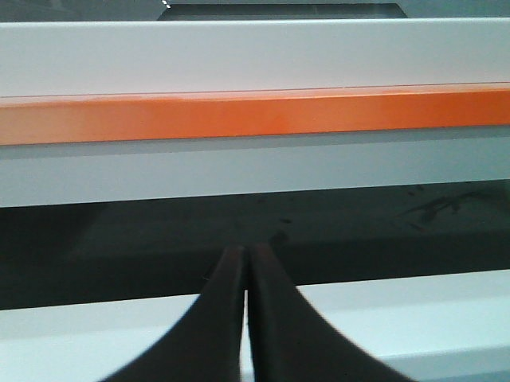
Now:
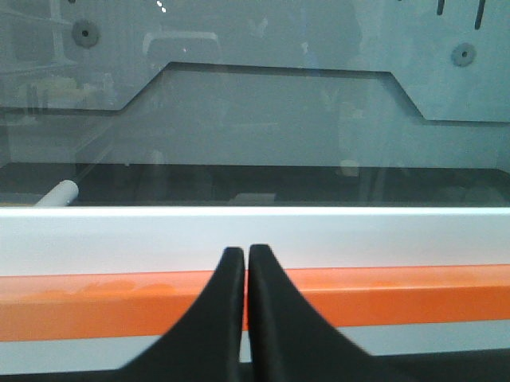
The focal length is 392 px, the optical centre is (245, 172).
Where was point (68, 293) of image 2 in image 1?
[76, 102]
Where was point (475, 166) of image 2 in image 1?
hidden
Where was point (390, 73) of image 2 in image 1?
[393, 4]
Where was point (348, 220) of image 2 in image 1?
[356, 30]
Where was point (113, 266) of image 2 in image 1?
[120, 86]
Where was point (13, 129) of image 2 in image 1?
hidden
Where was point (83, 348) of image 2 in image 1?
[97, 175]
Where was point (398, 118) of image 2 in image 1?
hidden
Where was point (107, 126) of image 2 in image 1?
hidden
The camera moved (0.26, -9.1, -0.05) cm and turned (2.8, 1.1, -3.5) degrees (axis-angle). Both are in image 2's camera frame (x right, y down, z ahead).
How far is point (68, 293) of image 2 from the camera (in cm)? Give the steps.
Same point in image 1: (76, 102)
Lens distortion: small
Without the rotation = (76, 102) rotated by (-2.8, -1.1, 3.5) degrees = (72, 111)
Shift in y = 111 - 293 = -182 px
Pixels from centre = 111 - 172 = -61 px
Depth = (focal length * move down - pixels from centre * move ahead) / shift = (392 * (-9.1) - (-61) * (-0.05)) / (-182) = (-3567.2 - 3.05) / (-182) = -3570.25 / (-182) = 19.6 cm
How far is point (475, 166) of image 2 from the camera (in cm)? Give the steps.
Same point in image 1: hidden, so can't triangulate
Depth by eye ≈ 104.6 cm
